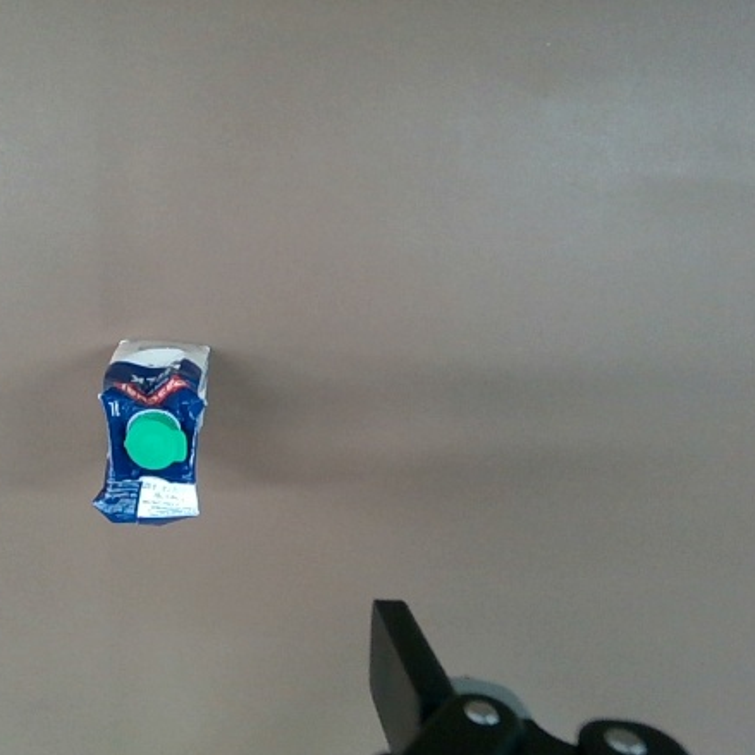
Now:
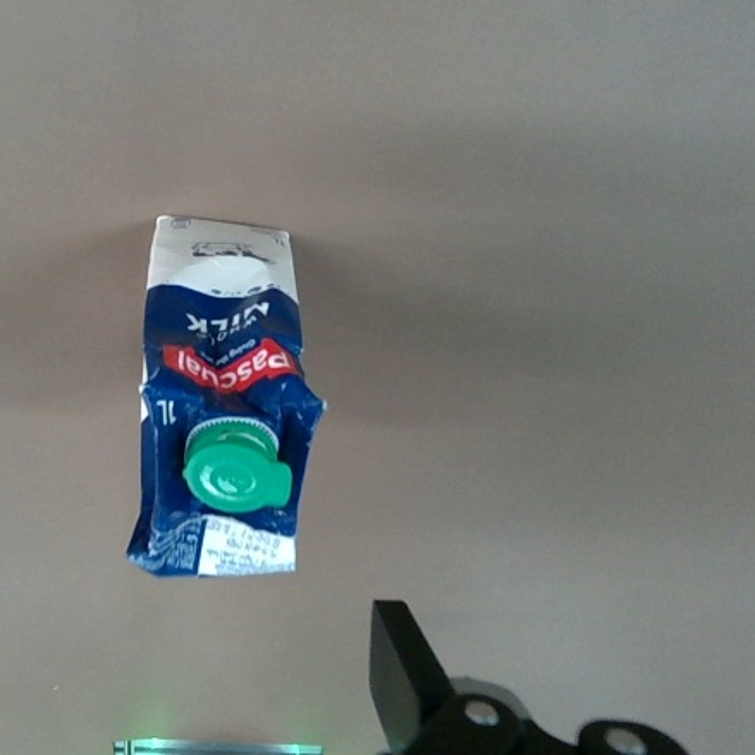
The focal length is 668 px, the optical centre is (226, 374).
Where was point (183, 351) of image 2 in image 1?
[125, 384]
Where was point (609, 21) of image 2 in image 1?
[388, 206]
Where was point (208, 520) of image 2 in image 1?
[143, 482]
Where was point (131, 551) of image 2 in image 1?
[96, 500]
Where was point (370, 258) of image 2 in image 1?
[266, 361]
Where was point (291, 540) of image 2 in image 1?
[193, 487]
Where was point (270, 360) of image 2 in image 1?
[175, 383]
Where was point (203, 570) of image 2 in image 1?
[141, 513]
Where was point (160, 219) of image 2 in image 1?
[122, 342]
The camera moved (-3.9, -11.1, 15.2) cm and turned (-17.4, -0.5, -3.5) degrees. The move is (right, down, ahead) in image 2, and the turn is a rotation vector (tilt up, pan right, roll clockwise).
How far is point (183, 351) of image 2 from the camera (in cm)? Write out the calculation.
In image 1: (125, 384)
Lens distortion: small
Without the rotation = (125, 384) rotated by (17.4, 0.5, 3.5) degrees = (133, 169)
Shift in y = 169 - 351 = -182 px
Pixels from centre = 169 - 374 = -205 px
Depth = (focal length × move down - pixels from centre × move ahead) / shift = (668 × (-11.1) - (-205) × 15.2) / (-182) = (-7414.8 - (-3116)) / (-182) = -4298.8 / (-182) = 23.6 cm
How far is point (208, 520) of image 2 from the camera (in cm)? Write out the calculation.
In image 1: (143, 482)
Lens distortion: small
Without the rotation = (143, 482) rotated by (17.4, 0.5, 3.5) degrees = (149, 273)
Shift in y = 273 - 520 = -247 px
Pixels from centre = 273 - 374 = -101 px
Depth = (focal length × move down - pixels from centre × move ahead) / shift = (668 × (-11.1) - (-101) × 15.2) / (-247) = (-7414.8 - (-1535.2)) / (-247) = -5879.6 / (-247) = 23.8 cm
